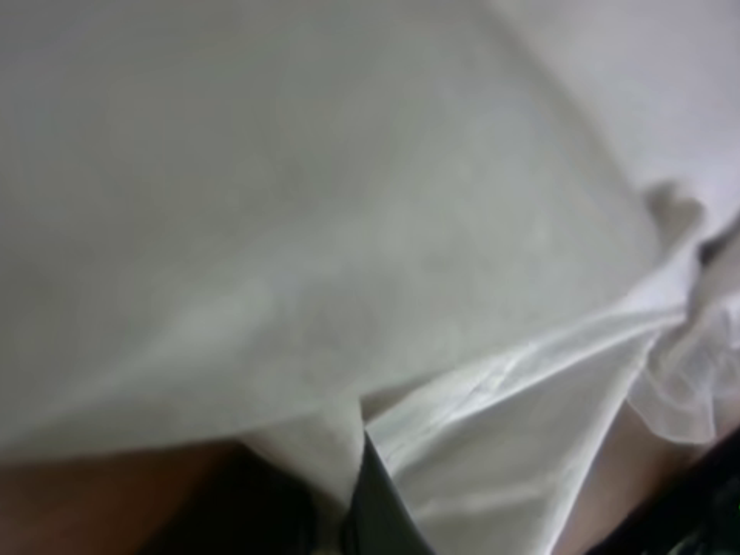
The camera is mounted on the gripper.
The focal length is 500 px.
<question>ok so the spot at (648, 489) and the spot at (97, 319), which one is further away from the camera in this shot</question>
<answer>spot at (648, 489)</answer>
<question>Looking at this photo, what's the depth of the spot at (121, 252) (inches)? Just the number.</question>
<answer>3.1</answer>
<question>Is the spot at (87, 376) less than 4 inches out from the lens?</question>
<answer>Yes.</answer>
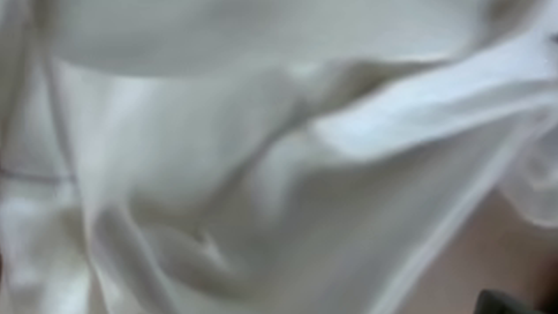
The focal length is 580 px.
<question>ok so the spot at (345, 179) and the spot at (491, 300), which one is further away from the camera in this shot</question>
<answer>spot at (345, 179)</answer>
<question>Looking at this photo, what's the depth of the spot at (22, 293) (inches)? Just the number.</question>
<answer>5.5</answer>
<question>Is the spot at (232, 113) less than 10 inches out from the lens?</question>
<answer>Yes.</answer>
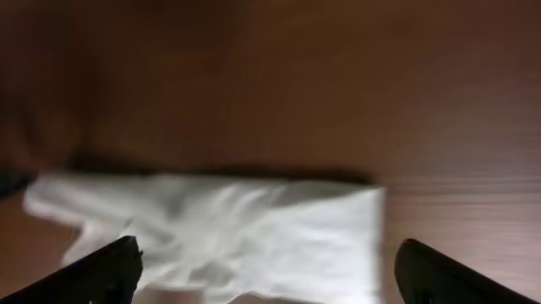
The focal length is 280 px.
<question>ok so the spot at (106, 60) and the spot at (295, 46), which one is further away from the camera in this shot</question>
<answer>spot at (106, 60)</answer>
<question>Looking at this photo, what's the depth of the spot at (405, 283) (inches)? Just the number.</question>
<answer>3.5</answer>
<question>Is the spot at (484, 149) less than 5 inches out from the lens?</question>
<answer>No.</answer>
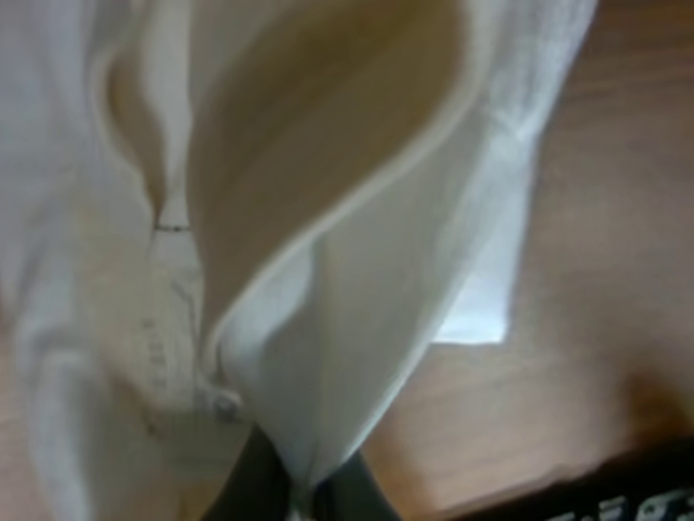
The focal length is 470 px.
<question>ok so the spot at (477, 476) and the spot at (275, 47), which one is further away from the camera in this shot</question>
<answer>spot at (477, 476)</answer>
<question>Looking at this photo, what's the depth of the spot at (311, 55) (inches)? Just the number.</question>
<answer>7.6</answer>
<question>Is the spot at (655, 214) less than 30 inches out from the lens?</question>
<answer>Yes.</answer>
